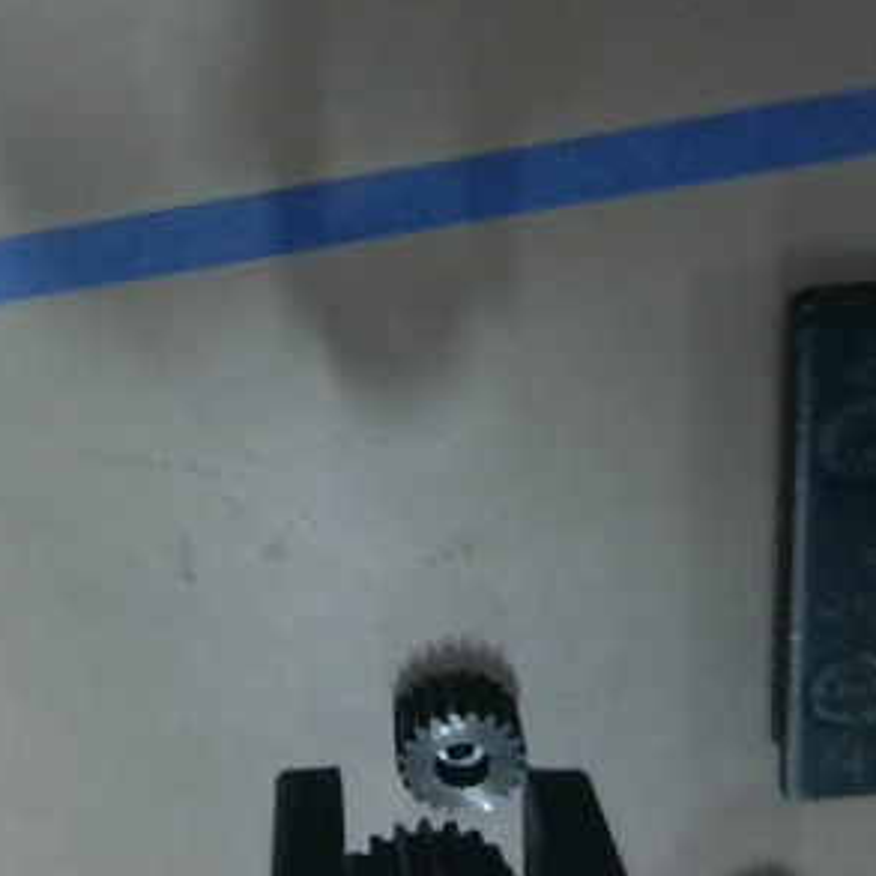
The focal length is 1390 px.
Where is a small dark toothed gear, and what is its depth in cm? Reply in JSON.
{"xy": [458, 728], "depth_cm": 21.0}
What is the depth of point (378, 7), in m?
0.176
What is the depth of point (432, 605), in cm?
21.0
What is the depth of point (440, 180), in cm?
18.4
